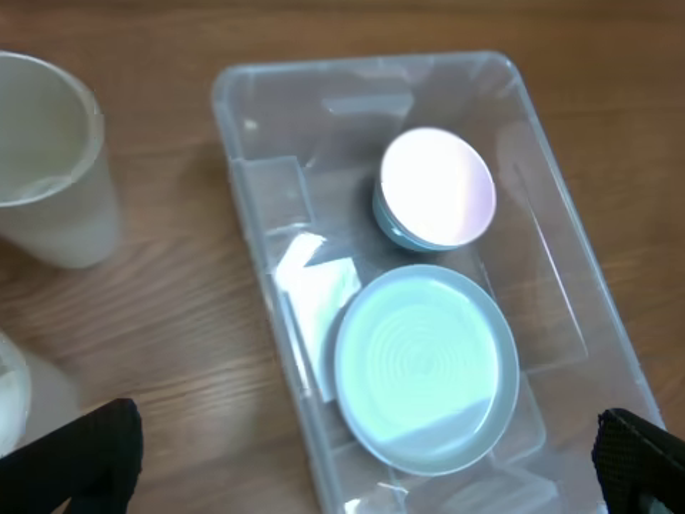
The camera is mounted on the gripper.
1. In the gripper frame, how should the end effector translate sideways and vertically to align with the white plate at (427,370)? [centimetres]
5.5 right, 21.9 down
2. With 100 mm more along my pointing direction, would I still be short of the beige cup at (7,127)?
yes
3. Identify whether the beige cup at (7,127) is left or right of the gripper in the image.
left
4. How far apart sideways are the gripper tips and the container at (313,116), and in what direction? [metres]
0.049 left
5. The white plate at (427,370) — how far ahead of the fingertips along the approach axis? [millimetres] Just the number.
281
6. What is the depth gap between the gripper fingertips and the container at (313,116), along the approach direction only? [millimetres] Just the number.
342
